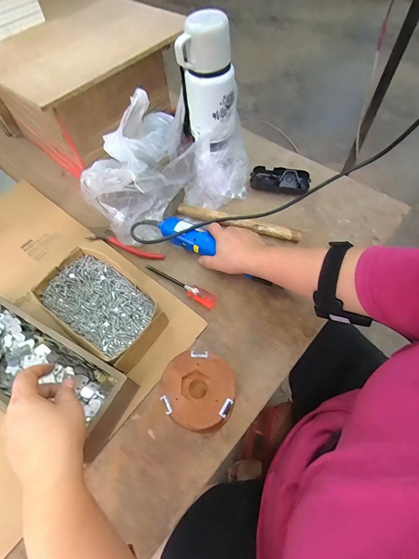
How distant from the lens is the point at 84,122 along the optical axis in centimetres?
48.4

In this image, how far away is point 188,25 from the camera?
1.233 feet

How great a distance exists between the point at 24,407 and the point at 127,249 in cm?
29.9

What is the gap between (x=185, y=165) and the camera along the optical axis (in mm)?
546

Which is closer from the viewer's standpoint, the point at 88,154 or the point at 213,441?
the point at 213,441

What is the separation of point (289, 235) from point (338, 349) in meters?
0.225

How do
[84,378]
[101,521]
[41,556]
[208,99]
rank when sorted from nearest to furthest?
1. [41,556]
2. [101,521]
3. [84,378]
4. [208,99]

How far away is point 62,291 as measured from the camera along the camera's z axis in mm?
433

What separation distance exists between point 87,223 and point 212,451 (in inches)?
17.40

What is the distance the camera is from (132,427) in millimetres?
380

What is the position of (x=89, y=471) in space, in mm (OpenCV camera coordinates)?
(-147, 237, 360)

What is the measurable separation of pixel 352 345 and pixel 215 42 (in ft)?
1.677

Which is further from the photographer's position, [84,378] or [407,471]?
[84,378]

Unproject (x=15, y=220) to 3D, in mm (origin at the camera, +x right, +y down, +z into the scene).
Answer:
(-362, -111, 546)

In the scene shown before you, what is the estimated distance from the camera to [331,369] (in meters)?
0.535

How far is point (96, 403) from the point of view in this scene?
1.156ft

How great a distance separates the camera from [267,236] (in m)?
0.517

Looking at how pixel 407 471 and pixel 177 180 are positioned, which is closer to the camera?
pixel 407 471

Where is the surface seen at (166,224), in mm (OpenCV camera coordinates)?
(-75, -94, 506)

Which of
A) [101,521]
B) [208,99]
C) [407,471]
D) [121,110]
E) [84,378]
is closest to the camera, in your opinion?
[407,471]

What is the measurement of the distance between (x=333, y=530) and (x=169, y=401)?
0.561 feet

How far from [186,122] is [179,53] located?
0.128 meters

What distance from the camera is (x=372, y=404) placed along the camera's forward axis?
0.233m
